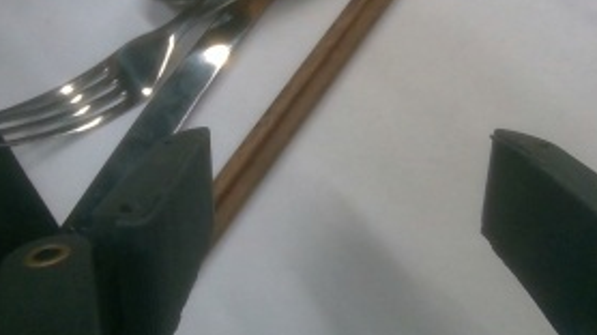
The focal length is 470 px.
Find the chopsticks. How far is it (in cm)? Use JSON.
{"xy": [325, 63], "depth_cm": 17.0}
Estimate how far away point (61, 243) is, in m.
0.066
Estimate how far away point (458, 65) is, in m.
0.172
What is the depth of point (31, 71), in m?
0.171
